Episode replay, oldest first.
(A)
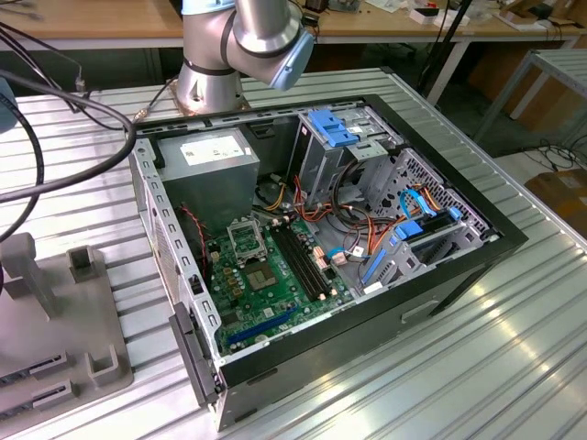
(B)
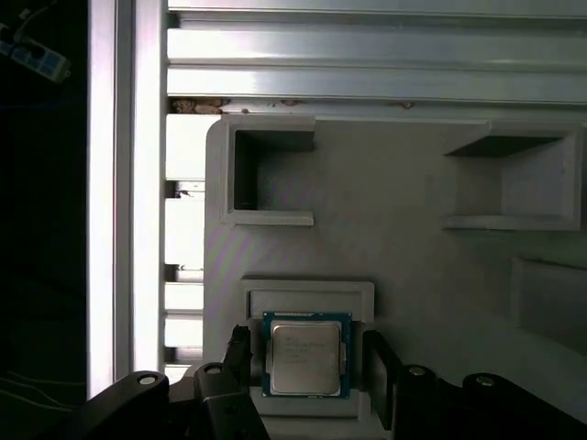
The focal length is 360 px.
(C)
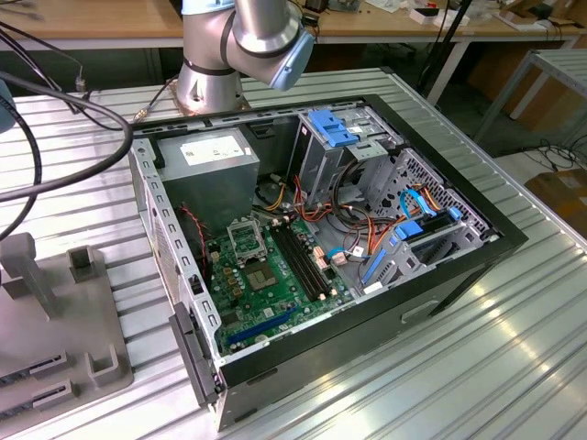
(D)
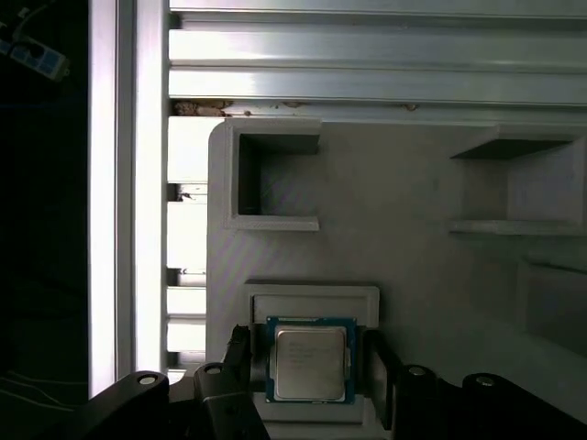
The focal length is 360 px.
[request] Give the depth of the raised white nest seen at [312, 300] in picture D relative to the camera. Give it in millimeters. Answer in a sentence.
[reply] It's roughly 155 millimeters from the lens.
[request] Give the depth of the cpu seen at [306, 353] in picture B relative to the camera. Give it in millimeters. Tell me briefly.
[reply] Looks like 153 millimeters.
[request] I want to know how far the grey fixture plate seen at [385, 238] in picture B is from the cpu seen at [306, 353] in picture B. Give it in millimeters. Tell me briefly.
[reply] Estimated: 62 millimeters.
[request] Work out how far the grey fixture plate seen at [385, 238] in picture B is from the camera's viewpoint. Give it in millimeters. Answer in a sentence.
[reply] Its depth is about 166 millimeters.
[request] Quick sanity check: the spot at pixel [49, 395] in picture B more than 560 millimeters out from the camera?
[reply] yes
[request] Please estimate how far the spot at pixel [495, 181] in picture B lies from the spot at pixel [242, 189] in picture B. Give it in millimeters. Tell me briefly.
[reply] Estimated: 114 millimeters.
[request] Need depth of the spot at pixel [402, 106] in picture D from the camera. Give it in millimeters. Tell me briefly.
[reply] 171 millimeters from the camera.
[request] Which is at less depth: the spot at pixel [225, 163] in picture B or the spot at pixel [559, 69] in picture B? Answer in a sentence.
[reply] That would be the spot at pixel [225, 163] in picture B.
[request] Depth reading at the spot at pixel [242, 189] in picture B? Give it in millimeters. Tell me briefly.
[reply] About 139 millimeters from the camera.
